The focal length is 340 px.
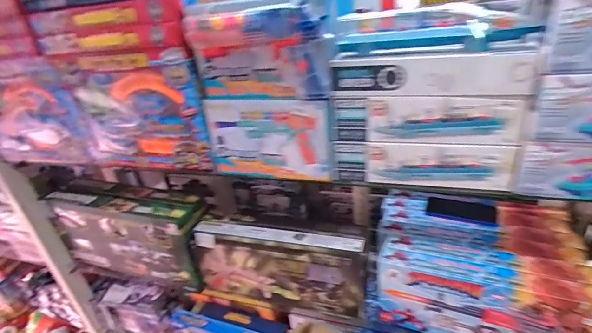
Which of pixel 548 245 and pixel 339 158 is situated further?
pixel 548 245

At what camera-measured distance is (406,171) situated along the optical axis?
59.3cm

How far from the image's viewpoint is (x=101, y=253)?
39.98 inches

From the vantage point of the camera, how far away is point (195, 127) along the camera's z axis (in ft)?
2.172

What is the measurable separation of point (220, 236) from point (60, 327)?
112.0 cm

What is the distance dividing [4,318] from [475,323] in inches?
77.89

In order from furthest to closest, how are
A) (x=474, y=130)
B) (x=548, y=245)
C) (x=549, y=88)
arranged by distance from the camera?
1. (x=548, y=245)
2. (x=474, y=130)
3. (x=549, y=88)

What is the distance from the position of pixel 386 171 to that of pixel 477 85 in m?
0.197

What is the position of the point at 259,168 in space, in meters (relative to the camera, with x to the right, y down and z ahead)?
(-0.075, 0.003, 0.684)

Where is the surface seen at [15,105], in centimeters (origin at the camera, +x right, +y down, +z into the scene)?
(-66.9, -14.6, 79.9)

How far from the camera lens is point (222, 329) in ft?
3.438

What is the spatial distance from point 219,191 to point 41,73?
2.004 feet

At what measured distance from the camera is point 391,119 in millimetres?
556

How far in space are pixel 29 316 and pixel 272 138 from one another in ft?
5.407

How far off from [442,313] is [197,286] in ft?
2.045

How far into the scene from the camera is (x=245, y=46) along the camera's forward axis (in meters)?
0.556

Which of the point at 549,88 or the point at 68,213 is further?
the point at 68,213

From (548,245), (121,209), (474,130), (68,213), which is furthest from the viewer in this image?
(68,213)

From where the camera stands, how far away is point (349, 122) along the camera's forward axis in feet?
1.900

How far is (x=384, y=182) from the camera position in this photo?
2.030ft

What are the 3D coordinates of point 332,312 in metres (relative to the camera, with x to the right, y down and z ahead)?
(0.088, 0.356, 0.819)

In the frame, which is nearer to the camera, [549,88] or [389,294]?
[549,88]

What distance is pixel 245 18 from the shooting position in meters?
0.520
